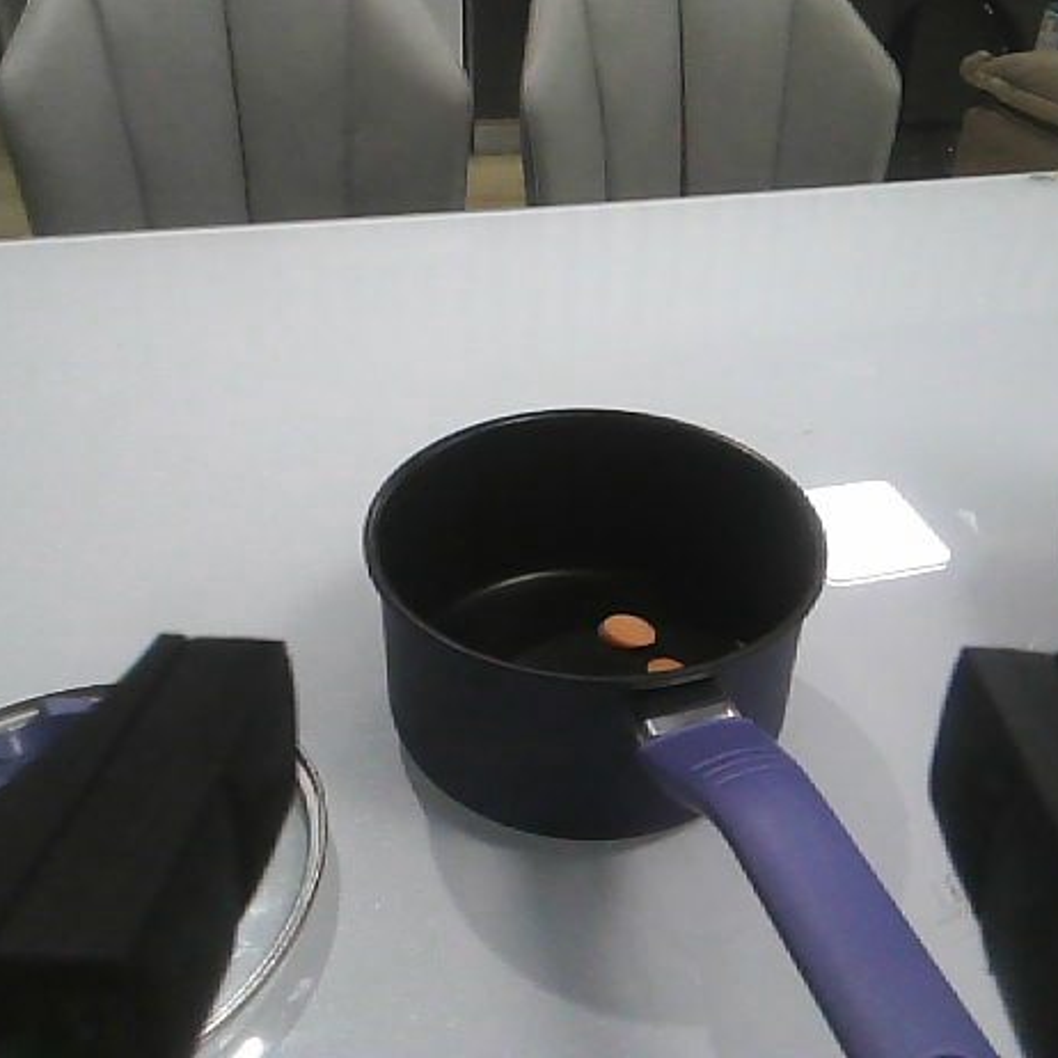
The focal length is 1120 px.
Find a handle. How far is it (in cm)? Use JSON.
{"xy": [882, 995], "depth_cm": 24.9}
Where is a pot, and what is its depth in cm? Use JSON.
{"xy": [537, 525], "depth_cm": 50.8}
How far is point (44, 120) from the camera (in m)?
1.134
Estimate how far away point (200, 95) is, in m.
1.265
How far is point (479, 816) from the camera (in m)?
0.412
